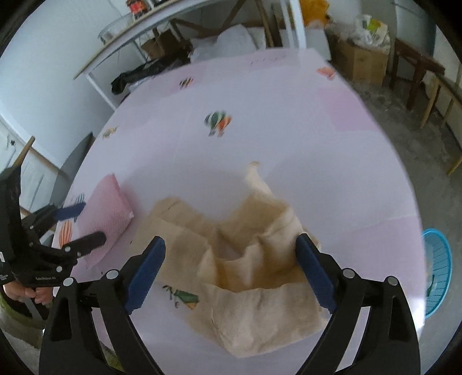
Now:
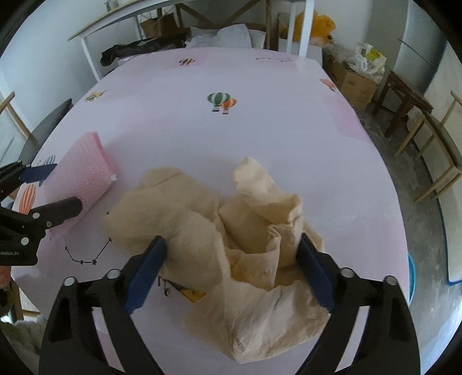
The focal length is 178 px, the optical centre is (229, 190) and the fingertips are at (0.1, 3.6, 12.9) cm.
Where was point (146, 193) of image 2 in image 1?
[154, 221]
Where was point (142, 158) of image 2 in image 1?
[152, 193]
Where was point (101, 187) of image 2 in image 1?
[122, 222]
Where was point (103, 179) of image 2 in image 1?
[123, 216]
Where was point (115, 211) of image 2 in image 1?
[135, 240]
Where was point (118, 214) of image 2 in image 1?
[137, 242]
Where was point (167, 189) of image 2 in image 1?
[168, 216]
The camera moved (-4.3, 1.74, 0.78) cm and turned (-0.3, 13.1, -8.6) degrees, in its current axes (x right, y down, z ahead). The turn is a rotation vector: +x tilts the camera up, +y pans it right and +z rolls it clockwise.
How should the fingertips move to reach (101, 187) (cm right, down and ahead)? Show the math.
Same point in image 1: (122, 222)
Lens distortion: significant, but it mostly cancels in the depth
Corrected for the turn = (122, 222) rotated by (0.3, -13.1, 8.6) degrees = (52, 204)
Shift in x = 52 - 101 = -49 px
Pixels from centre = 52 - 229 = -177 px
Depth = (focal length * move right - pixels from centre * move ahead) / shift = (178 * (-4.3) - (-177) * 0.78) / (-49) = (-765.4 - (-138.06)) / (-49) = -627.34 / (-49) = 12.8 cm
Right of the camera ≈ -11.3 cm
Down from the camera ≈ -0.3 cm
Offset = (right, down, depth) - fingertips = (-11.3, -0.3, 12.8) - (0.1, 3.6, 12.9) = (-11.4, -3.9, -0.1) cm
Between the fingers? no
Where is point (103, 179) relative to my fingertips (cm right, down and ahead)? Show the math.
Same point in image 1: (123, 216)
Lens distortion: significant, but it mostly cancels in the depth
Corrected for the turn = (123, 216) rotated by (0.3, -13.1, 8.6) degrees = (55, 197)
Shift in x = 55 - 103 = -48 px
Pixels from centre = 55 - 229 = -174 px
Depth = (focal length * move right - pixels from centre * move ahead) / shift = (178 * (-4.3) - (-174) * 0.78) / (-48) = (-765.4 - (-135.72)) / (-48) = -629.68 / (-48) = 13.1 cm
Right of the camera ≈ -11.3 cm
Down from the camera ≈ -1.0 cm
Offset = (right, down, depth) - fingertips = (-11.3, -1.0, 13.1) - (0.1, 3.6, 12.9) = (-11.4, -4.6, 0.2) cm
Between the fingers? no
